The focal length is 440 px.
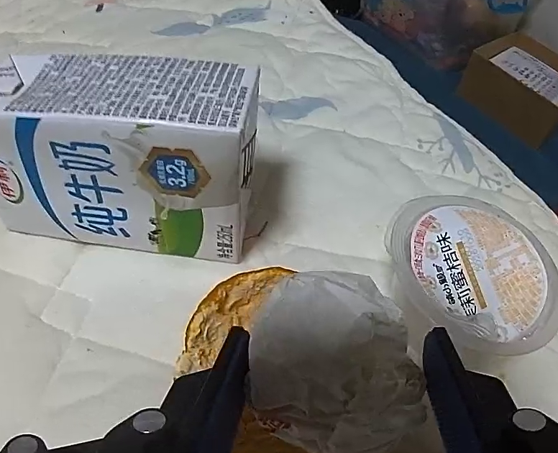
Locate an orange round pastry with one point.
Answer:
(229, 321)

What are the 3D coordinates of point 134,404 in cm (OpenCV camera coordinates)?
(-4.9, 5.8, 13.3)

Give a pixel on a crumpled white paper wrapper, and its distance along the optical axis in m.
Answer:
(336, 371), 0.096 m

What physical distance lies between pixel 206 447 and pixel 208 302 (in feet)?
0.214

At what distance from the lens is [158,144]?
12.5cm

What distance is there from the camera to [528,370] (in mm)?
148

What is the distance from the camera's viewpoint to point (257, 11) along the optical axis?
0.305 meters

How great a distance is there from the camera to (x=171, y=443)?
0.074 meters

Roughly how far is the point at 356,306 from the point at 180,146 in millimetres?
67

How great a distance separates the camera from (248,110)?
12.8cm

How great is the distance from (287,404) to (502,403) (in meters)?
0.048

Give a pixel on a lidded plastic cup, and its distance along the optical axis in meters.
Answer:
(480, 277), 0.140 meters

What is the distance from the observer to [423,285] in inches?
5.13

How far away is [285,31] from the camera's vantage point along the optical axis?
0.291m

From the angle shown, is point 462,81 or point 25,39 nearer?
point 25,39

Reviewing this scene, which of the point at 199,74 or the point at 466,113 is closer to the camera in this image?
the point at 199,74

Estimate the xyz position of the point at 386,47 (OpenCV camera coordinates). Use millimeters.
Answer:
(226, -391, 890)

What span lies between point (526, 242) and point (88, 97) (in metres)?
0.162

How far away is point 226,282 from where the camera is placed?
14.1 cm

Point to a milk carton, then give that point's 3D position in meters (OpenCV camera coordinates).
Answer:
(113, 155), at (-0.052, -0.022, 0.130)
